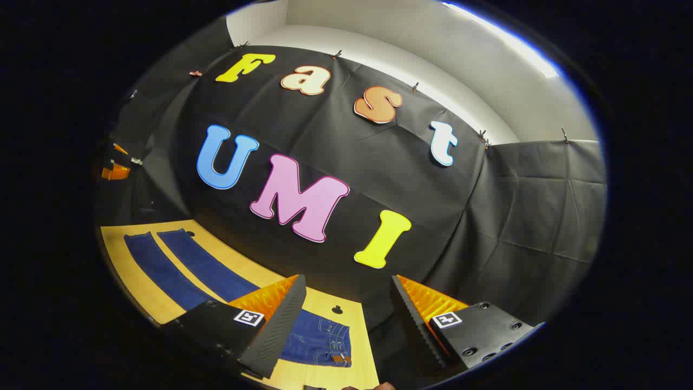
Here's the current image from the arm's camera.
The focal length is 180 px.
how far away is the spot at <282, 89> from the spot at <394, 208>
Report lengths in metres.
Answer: Estimated: 0.807 metres.
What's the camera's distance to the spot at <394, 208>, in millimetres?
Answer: I'd estimate 670 millimetres.
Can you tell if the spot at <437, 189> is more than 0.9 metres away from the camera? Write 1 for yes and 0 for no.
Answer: 0
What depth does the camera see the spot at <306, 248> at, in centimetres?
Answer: Depth: 70.3 centimetres.
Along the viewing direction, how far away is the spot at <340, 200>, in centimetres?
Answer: 66.9 centimetres from the camera.
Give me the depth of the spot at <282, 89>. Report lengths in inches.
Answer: Roughly 24.6 inches.
